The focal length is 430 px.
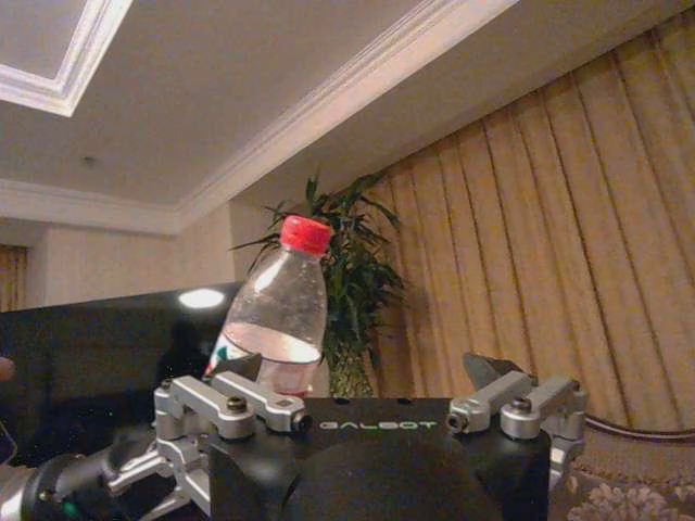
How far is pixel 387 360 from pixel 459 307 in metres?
0.651

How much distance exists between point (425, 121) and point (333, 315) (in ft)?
3.815

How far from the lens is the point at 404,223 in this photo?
283.0 cm

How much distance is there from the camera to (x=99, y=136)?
7.732 feet

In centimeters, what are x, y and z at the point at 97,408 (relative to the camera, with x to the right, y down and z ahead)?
(-128.8, 76.7, 221.1)

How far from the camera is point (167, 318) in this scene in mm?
2442

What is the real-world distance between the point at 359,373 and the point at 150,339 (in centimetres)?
120.1

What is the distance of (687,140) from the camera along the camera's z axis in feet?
5.852

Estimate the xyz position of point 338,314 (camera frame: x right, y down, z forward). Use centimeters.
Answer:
(-2.0, 26.1, 216.3)

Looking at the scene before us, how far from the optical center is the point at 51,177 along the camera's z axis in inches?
105.54

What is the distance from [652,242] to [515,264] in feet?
2.019

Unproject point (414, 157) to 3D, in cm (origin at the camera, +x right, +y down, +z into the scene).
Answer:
(47.7, -69.7, 281.2)

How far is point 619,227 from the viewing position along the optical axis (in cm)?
194.2

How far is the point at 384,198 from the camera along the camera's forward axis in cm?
296.4

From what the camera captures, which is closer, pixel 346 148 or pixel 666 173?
pixel 666 173

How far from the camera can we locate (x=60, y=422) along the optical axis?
7.012 feet

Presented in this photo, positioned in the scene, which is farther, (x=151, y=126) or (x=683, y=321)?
(x=151, y=126)

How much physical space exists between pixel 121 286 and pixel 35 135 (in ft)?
3.834

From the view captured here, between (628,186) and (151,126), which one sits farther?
(151,126)

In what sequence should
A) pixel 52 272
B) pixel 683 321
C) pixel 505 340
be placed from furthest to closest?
1. pixel 52 272
2. pixel 505 340
3. pixel 683 321

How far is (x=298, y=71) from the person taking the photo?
2.114 meters

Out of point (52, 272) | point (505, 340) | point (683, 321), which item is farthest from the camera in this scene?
point (52, 272)

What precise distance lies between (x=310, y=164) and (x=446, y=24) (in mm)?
1129
